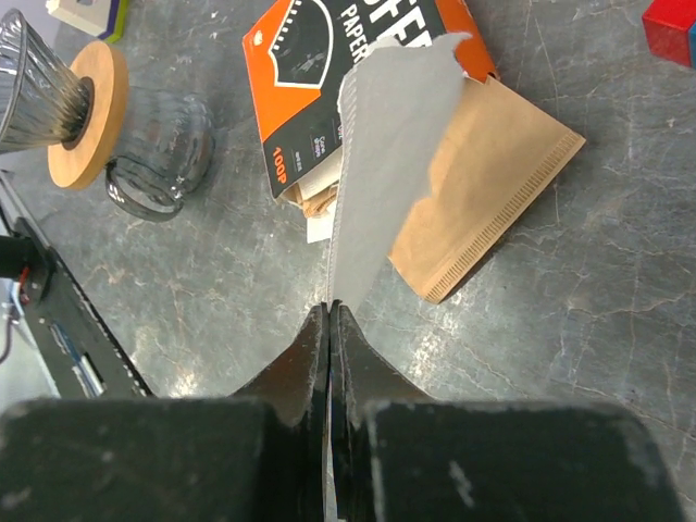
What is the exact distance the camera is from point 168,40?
521 mm

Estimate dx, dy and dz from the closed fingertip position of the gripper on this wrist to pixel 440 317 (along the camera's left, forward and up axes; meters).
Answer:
(-0.057, 0.115, -0.014)

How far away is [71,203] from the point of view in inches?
24.94

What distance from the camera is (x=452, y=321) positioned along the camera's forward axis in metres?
0.260

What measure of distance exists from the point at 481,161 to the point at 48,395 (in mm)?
612

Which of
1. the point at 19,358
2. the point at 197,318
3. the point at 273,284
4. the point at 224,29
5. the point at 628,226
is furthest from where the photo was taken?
the point at 19,358

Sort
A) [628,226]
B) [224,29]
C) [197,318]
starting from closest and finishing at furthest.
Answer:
1. [628,226]
2. [197,318]
3. [224,29]

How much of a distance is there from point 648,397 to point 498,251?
9.3cm

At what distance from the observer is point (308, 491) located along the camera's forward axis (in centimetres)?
6.1

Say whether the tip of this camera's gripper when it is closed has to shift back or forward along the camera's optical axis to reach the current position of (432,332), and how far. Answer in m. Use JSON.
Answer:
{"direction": "forward", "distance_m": 0.118}

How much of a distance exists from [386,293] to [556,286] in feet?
0.321

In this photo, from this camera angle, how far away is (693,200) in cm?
20.1

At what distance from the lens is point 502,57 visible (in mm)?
265

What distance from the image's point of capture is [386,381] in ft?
0.281

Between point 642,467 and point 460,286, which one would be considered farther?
point 460,286

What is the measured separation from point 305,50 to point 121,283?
1.149ft

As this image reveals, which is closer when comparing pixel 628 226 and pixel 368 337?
pixel 628 226

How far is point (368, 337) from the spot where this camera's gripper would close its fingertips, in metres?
0.148

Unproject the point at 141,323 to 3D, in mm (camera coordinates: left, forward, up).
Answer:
(208, 467, -63)

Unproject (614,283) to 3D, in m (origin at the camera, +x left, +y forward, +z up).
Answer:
(-0.121, 0.214, -0.010)

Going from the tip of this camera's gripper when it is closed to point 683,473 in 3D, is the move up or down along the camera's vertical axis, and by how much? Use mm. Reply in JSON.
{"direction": "down", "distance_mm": 68}

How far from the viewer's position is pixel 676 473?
0.626ft

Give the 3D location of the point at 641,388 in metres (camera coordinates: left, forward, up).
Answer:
(-0.125, 0.203, -0.055)

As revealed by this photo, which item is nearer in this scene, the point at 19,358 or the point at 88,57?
the point at 88,57

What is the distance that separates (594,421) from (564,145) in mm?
198

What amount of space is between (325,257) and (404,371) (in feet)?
0.317

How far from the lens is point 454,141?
228 mm
